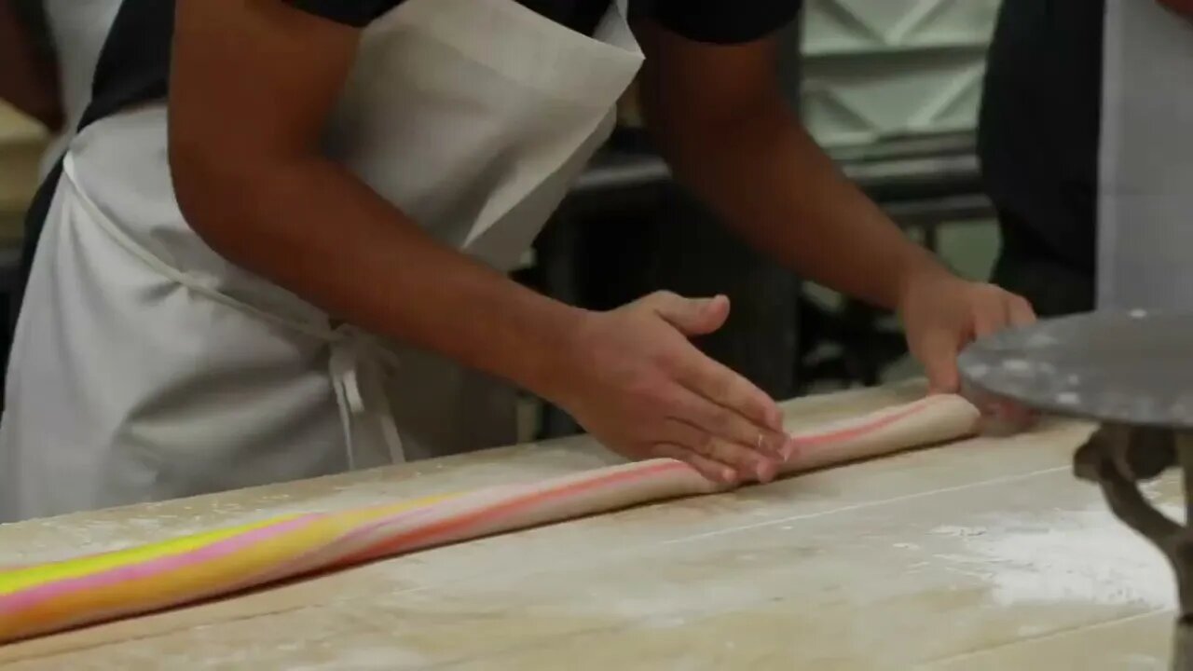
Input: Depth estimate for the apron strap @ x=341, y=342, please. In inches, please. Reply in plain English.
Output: The depth of the apron strap @ x=341, y=342 is 62.2 in.
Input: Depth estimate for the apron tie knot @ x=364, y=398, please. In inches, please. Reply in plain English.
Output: The depth of the apron tie knot @ x=364, y=398 is 62.8 in.
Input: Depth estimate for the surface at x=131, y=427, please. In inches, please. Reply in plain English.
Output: The depth of the surface at x=131, y=427 is 60.7 in.
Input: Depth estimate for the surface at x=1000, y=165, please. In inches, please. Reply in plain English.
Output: The depth of the surface at x=1000, y=165 is 79.9 in.
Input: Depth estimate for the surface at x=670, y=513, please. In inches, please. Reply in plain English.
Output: The depth of the surface at x=670, y=513 is 54.9 in.
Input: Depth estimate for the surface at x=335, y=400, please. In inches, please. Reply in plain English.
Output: The depth of the surface at x=335, y=400 is 62.5 in.
